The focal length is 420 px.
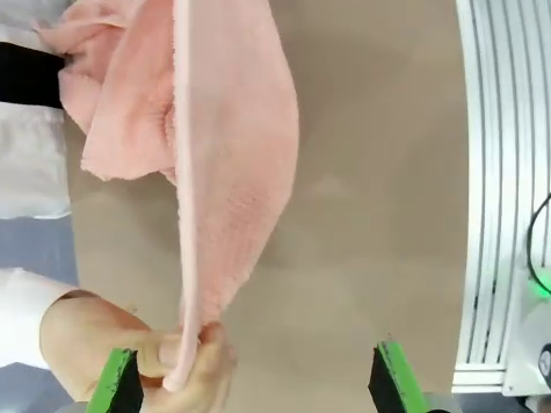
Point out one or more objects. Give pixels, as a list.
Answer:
- towel [230, 152]

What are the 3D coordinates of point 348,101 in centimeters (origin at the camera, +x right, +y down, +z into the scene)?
(9.3, -13.5, 52.2)

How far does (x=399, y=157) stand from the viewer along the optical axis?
517 millimetres

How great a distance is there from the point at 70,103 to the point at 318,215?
1.266 ft

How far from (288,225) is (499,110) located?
391 millimetres

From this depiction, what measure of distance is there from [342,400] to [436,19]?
0.547 metres

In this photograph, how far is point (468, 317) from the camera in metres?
0.645

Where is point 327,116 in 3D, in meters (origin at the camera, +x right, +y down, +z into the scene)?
(0.067, -0.116, 0.530)

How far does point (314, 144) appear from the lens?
0.536m

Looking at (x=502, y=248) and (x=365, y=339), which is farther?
(x=502, y=248)

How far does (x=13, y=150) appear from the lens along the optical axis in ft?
1.704

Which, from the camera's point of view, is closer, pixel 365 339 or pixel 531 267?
pixel 365 339

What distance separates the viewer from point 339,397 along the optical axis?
56.7cm

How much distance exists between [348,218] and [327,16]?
267 mm

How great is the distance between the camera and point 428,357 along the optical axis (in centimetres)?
53.4

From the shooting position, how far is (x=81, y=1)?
570 millimetres

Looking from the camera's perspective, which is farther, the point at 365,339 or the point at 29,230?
the point at 29,230

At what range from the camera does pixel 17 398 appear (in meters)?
1.869
